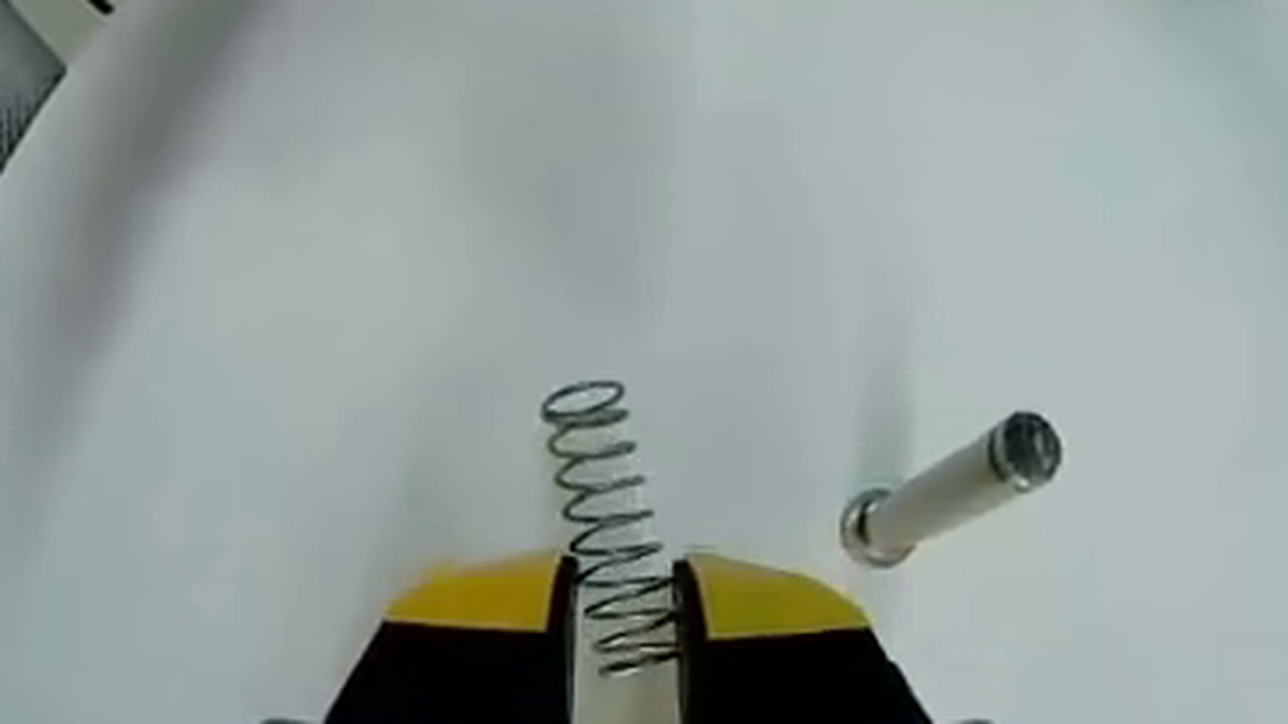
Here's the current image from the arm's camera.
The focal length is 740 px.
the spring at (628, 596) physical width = 1.6 centimetres
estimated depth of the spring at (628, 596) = 13.0 centimetres
